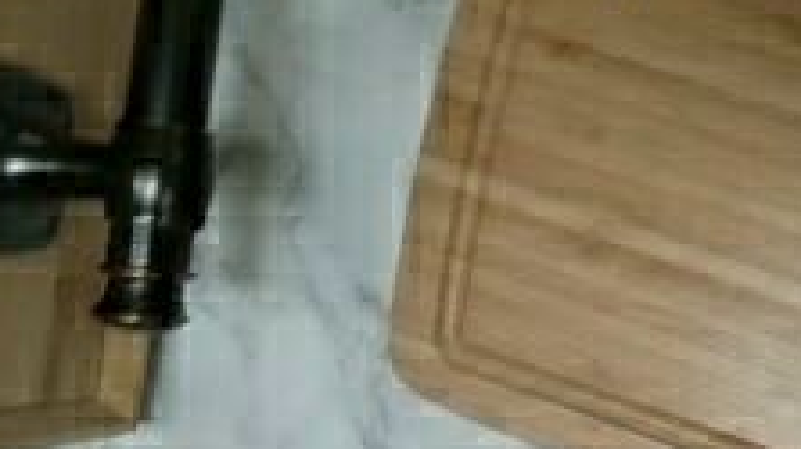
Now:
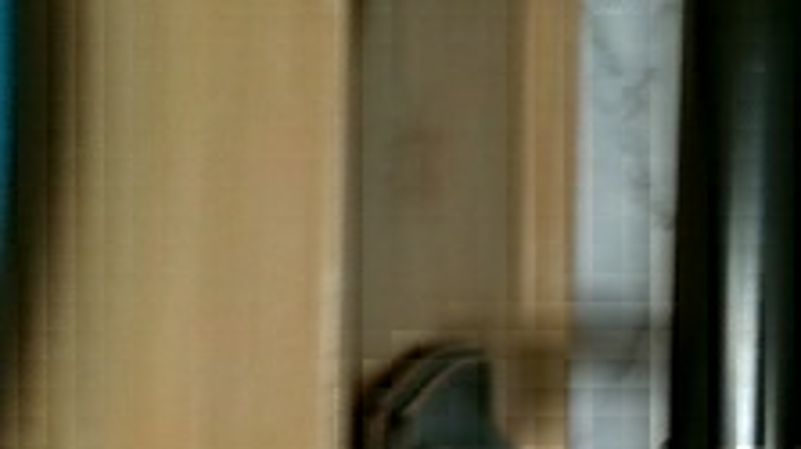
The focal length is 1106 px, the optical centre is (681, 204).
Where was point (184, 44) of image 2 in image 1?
out of view
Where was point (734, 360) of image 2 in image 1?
[157, 73]
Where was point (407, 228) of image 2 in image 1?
out of view
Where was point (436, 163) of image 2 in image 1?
out of view
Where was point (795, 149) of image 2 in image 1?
out of view
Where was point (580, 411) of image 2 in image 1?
hidden
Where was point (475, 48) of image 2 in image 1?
out of view
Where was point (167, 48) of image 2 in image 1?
out of view
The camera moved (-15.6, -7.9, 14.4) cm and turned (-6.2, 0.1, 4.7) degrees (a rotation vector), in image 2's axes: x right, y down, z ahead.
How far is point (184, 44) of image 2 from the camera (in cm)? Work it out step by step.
In image 1: out of view, so can't triangulate
Estimated depth ≈ 12.2 cm
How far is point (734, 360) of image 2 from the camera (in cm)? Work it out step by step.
In image 1: (157, 73)
Lens distortion: small
Corrected for the turn = (157, 73) rotated by (6.2, -0.1, -4.7) degrees = (132, -6)
Disparity in x = 132 - 734 = -602 px
Pixels from centre = 132 - 681 = -549 px
Depth = (focal length * move right - pixels from centre * move ahead) / disparity = (1106 * (-15.6) - (-549) * 14.4) / (-602) = (-17253.6 - (-7905.6)) / (-602) = -9348 / (-602) = 15.5 cm
